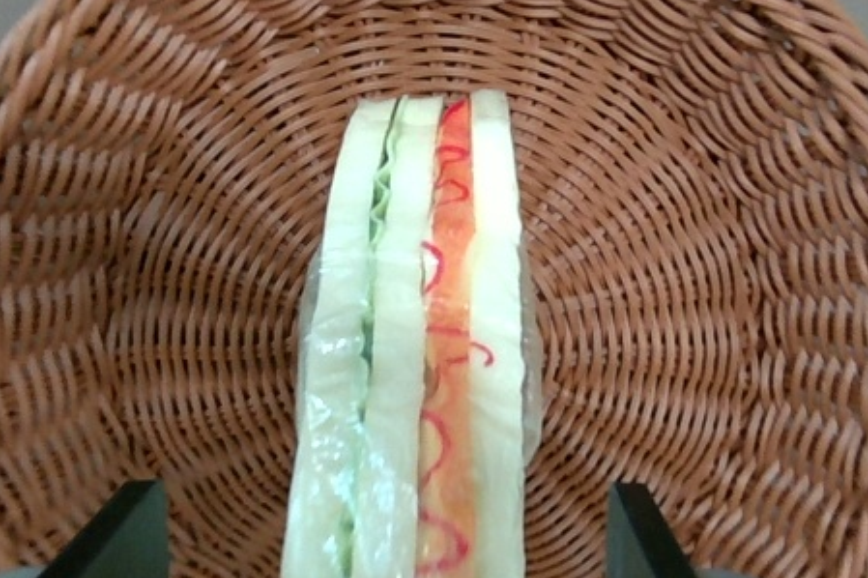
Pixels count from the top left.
Which way is the basket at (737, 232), left or right of the gripper jaws?
right
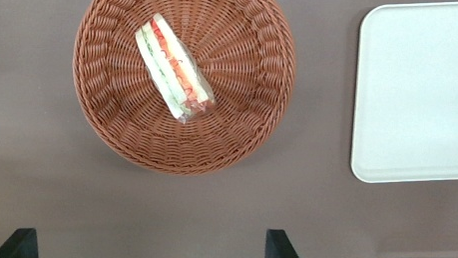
Which way is the basket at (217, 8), left or right of the gripper jaws?
right
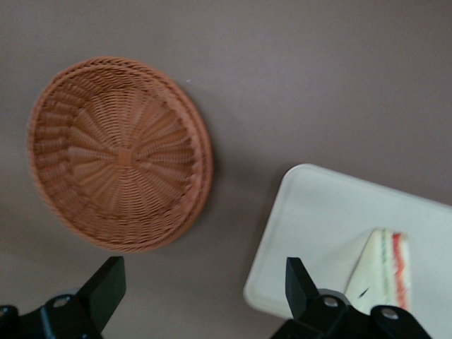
Which way is the basket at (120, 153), left or right of the gripper jaws?
left
